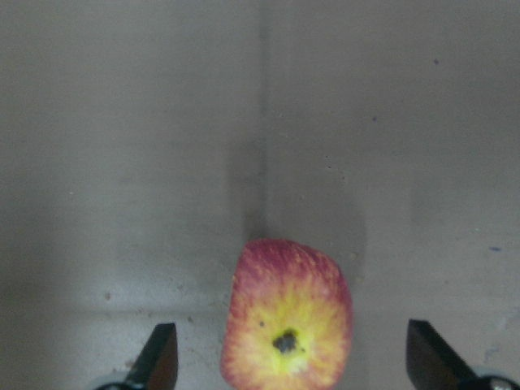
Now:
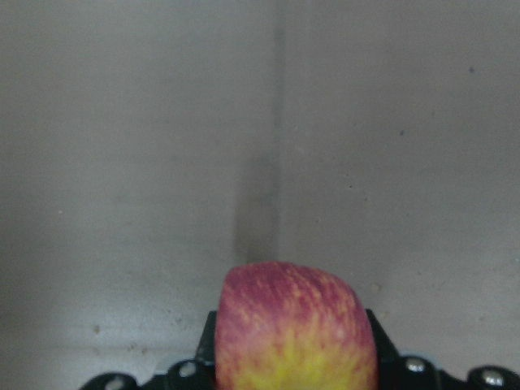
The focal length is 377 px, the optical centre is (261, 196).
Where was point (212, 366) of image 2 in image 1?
moved
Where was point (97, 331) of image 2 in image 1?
[108, 298]
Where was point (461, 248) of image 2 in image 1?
[427, 219]
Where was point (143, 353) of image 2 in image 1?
[149, 316]
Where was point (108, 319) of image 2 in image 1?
[117, 287]
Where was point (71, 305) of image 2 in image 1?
[84, 276]
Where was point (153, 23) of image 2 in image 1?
[150, 22]
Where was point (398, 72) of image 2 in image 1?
[371, 64]
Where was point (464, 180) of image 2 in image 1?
[430, 160]
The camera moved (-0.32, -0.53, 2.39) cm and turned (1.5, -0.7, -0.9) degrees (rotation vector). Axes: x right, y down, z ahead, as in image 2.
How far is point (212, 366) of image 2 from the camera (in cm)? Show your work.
Match in image 1: it moved, so can't triangulate
Depth by eye ~ 12.4 cm
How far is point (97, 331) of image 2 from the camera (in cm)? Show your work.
Match in image 1: (108, 298)
Lens distortion: small
With the camera's turn undone = (108, 298) rotated by (-1.5, 0.7, 0.9) degrees = (111, 306)
Shift in y = 306 - 331 = -25 px
Pixels from centre = 306 - 196 = 110 px
Depth = (focal length * move down - pixels from centre * move ahead) / shift = (377 * (-0.53) - 110 * 2.39) / (-25) = (-199.81 - 262.9) / (-25) = -462.71 / (-25) = 18.5 cm
